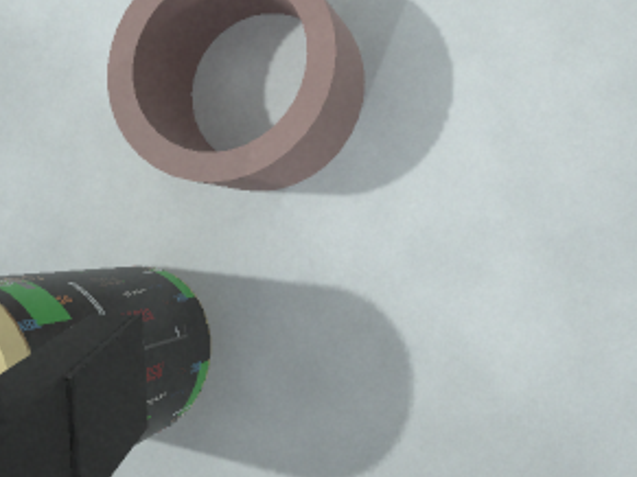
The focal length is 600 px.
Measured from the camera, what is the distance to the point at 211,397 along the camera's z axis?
0.963ft

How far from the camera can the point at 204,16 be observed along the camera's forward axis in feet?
0.900

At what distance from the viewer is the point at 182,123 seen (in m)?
0.283

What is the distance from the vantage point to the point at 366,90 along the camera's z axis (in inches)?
10.67

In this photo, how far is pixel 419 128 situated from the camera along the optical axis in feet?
0.864

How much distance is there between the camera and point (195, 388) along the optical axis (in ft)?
0.931

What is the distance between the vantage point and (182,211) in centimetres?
29.9

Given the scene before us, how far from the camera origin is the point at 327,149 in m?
0.261
